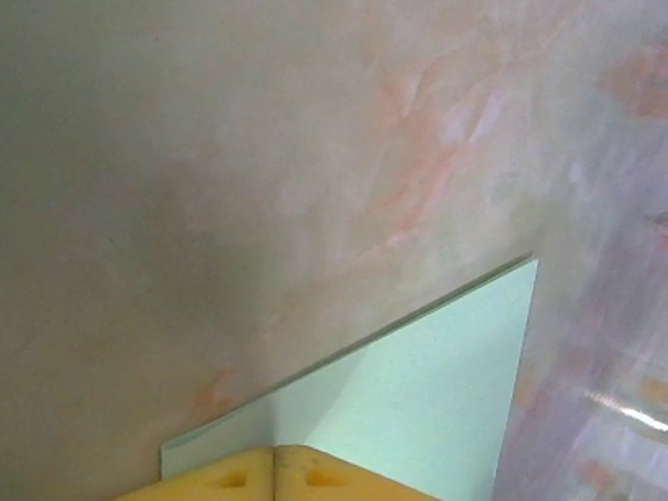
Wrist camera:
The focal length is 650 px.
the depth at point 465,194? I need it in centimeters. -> 11.7
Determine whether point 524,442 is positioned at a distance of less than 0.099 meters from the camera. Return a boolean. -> False
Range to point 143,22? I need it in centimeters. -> 5.9
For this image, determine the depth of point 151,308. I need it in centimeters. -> 7.0
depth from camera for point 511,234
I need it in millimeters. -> 136
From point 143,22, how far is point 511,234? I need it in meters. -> 0.096
